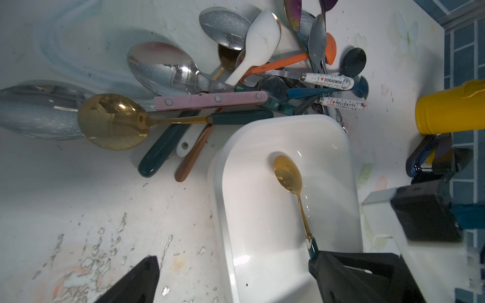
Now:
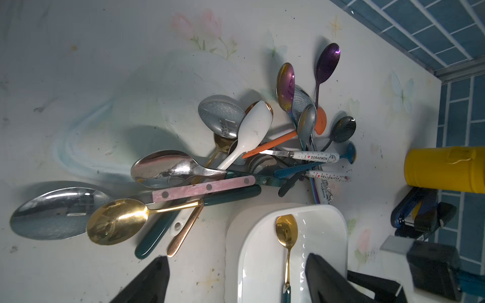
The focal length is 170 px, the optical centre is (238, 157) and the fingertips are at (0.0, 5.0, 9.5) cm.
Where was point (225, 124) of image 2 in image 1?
[231, 38]
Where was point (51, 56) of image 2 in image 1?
out of view
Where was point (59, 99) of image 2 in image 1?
out of view
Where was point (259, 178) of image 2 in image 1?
[271, 101]
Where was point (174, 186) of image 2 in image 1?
[179, 95]
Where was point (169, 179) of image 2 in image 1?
[172, 83]
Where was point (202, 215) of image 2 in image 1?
[212, 138]
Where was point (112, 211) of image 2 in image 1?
[108, 103]
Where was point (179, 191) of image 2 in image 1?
[184, 100]
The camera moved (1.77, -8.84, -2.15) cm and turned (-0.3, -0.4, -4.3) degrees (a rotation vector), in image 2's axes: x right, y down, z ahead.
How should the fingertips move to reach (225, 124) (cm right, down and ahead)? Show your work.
Match in image 1: (231, 38)
Lens distortion: small
Corrected for the turn = (231, 38) rotated by (0.3, 0.4, 4.3) degrees = (241, 37)
Disparity in y = 37 - 124 = -87 px
Pixels from centre = 37 - 157 = -120 px
Depth = (focal length * move down - pixels from centre * move ahead) / disparity = (170 * (-8.84) - (-120) * (-2.15)) / (-87) = (-1502.8 - 258) / (-87) = -1760.8 / (-87) = 20.2 cm
Right of the camera ≈ -1.5 cm
Down from the camera ≈ -3.7 cm
Offset = (right, down, depth) - fingertips = (-1.5, -3.7, 20.2) - (0.0, 5.0, 9.5) = (-1.5, -8.7, 10.7) cm
Between the fingers? no
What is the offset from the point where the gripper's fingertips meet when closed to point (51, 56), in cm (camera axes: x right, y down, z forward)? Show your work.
Match in image 1: out of view, so can't triangulate
Depth ≈ 14.8 cm
Right of the camera ≈ -16.3 cm
Down from the camera ≈ -8.3 cm
Offset = (right, down, depth) - fingertips = (-16.3, -8.3, 14.8) - (0.0, 5.0, 9.5) = (-16.3, -13.3, 5.3) cm
Between the fingers? no
